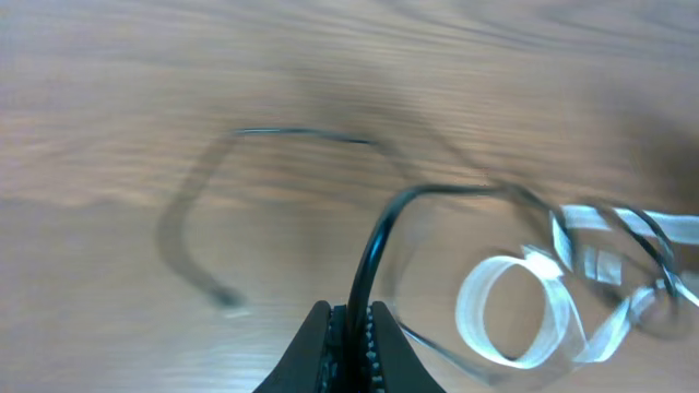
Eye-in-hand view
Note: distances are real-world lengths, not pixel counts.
The estimated distance from pixel <301, 263> to pixel <264, 285> is 35 mm.
By my estimate, pixel <264, 285> is 295 mm from the camera.
Relative to the camera, pixel <228, 242> sits at a depth of 302 mm.
In camera coordinates, pixel <301, 263> has a depth of 303 mm.
